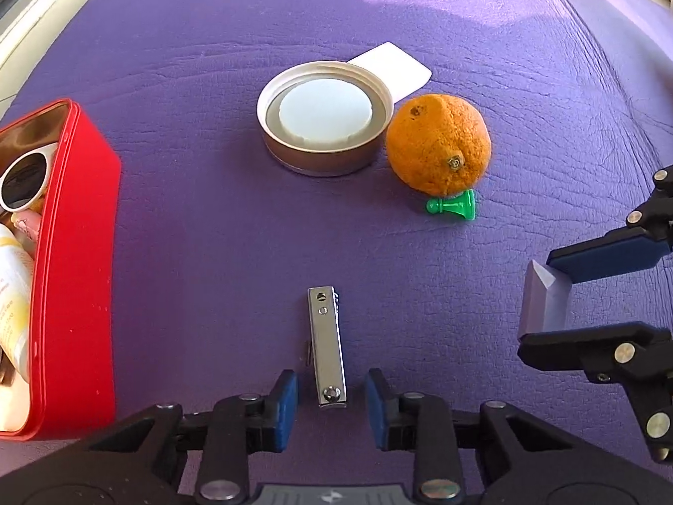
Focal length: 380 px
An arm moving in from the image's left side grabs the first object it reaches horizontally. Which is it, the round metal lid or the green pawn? The round metal lid
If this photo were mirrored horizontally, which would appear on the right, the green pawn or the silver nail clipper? The silver nail clipper
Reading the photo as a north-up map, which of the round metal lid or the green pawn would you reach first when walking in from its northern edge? The round metal lid
